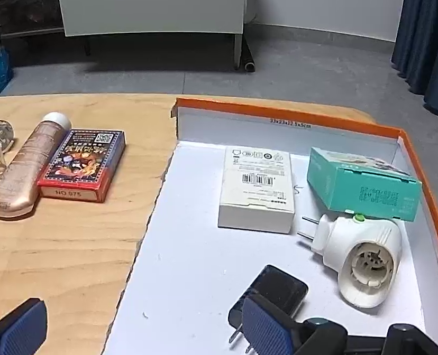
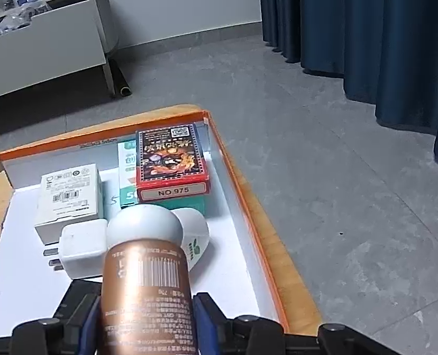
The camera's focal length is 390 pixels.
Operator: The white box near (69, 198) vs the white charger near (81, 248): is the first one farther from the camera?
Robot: yes
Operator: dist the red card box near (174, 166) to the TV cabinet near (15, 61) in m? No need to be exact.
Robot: 1.09
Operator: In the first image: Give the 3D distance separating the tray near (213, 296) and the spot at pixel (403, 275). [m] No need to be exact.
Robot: 0.15
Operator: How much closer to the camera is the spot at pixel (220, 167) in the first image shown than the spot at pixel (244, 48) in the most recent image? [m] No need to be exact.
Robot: 1.38
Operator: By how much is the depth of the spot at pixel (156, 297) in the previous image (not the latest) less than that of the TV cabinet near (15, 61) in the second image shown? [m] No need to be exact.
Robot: 0.87
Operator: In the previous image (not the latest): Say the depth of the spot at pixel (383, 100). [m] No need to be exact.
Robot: 1.37
